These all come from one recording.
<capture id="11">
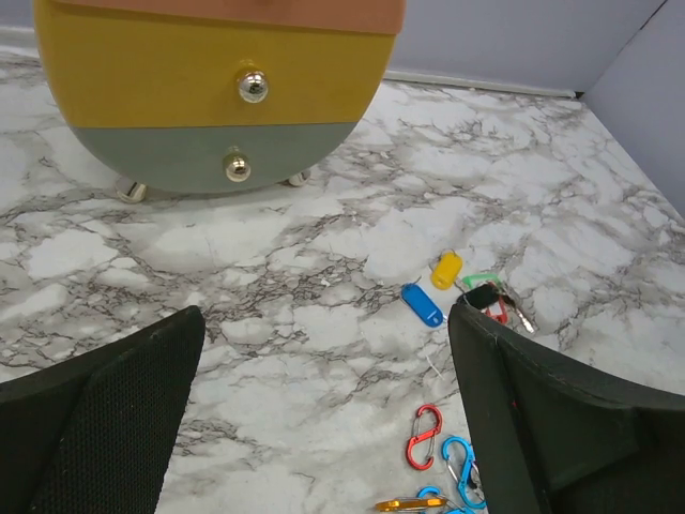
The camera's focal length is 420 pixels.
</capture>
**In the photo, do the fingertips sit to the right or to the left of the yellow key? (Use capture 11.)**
Left

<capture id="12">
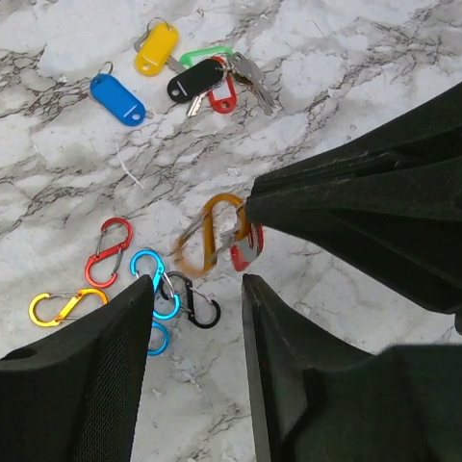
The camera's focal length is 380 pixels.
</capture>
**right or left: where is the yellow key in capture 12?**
Left

